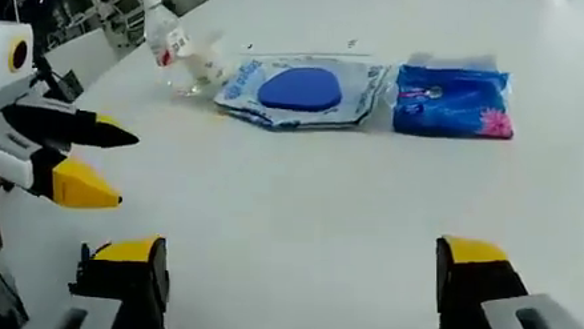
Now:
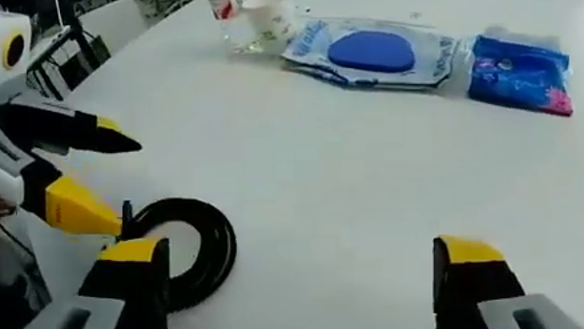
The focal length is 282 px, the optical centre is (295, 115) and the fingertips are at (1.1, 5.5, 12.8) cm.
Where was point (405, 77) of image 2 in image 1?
[326, 116]
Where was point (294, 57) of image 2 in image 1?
[225, 102]
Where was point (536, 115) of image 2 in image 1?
[470, 141]
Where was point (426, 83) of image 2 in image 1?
[347, 121]
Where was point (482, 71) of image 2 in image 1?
[406, 102]
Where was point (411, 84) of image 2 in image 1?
[333, 123]
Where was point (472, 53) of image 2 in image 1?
[396, 85]
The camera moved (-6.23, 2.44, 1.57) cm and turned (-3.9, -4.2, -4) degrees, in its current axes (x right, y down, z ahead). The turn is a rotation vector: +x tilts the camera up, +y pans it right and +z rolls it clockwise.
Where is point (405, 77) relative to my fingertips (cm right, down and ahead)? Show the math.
In image 1: (326, 116)
Lens distortion: too large to triangulate
Depth ≈ 29.4 cm
Right of the camera ≈ 12.2 cm
Down from the camera ≈ -4.2 cm
Offset = (right, down, depth) − fingertips = (12.2, -4.2, 29.4) − (1.1, 5.5, 12.8) = (11.1, -9.7, 16.6) cm
If I closed now, would that point be between the fingertips? no
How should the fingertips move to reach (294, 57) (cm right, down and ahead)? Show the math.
In image 1: (225, 102)
Lens distortion: small
With the camera's turn undone = (225, 102) rotated by (3.9, 4.2, 4) degrees = (248, 79)
Shift in x = 248 − 294 = -46 px
Pixels from centre = 248 − 295 = -47 px
Depth = (focal length × move right − pixels from centre × move ahead) / shift = (282 × (-6.23) − (-47) × 1.57) / (-46) = (-1756.86 − (-73.79)) / (-46) = -1683.07 / (-46) = 36.6 cm
Right of the camera ≈ -0.1 cm
Down from the camera ≈ -7.7 cm
Offset = (right, down, depth) − fingertips = (-0.1, -7.7, 36.6) − (1.1, 5.5, 12.8) = (-1.2, -13.2, 23.8) cm
If I closed now, would that point be between the fingertips? no
